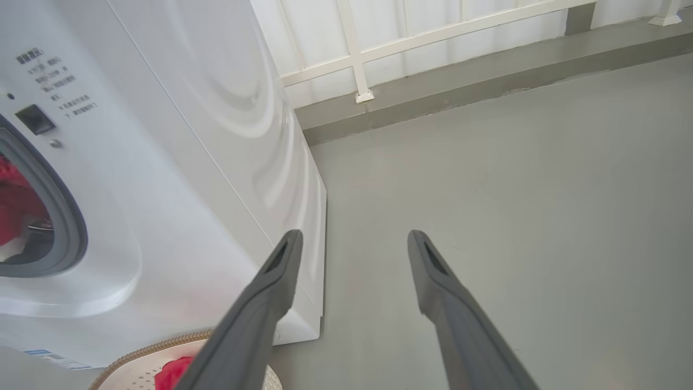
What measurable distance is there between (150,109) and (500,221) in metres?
0.60

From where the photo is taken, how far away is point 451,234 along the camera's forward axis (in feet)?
1.86

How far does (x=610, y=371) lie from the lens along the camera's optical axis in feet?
1.08

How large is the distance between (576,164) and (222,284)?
0.76m

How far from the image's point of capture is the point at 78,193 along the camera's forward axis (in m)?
0.26

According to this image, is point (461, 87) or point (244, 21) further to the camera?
point (461, 87)

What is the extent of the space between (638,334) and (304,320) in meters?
0.48

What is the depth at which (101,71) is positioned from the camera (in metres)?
0.18

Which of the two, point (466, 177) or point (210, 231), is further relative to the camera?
point (466, 177)

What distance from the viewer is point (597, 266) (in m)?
0.43

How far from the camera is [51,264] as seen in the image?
330 mm

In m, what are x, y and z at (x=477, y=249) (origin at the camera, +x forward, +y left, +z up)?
(0.524, -0.255, -0.108)

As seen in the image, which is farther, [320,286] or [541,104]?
[541,104]

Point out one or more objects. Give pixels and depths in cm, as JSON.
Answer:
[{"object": "white railing", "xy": [358, 54], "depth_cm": 93.3}]

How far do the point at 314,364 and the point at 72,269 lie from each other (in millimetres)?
385

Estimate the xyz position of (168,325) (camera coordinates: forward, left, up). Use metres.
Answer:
(0.410, 0.282, -0.205)

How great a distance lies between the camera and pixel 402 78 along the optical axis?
1.13m

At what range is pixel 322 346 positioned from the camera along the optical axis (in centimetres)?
47.2
